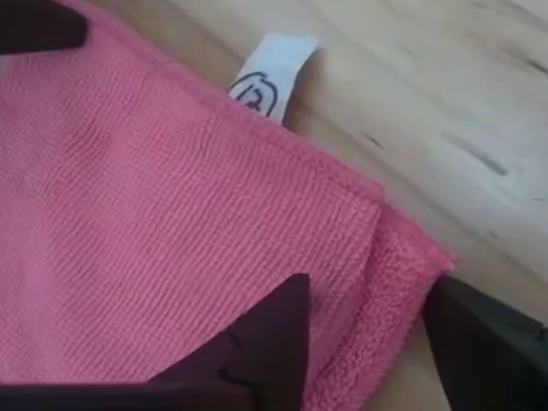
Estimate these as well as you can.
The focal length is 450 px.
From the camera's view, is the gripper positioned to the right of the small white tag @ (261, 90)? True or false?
True
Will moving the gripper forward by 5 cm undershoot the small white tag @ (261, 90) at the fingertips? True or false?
False
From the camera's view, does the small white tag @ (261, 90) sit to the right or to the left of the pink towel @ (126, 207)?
Right
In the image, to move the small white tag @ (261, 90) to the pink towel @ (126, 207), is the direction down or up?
Down
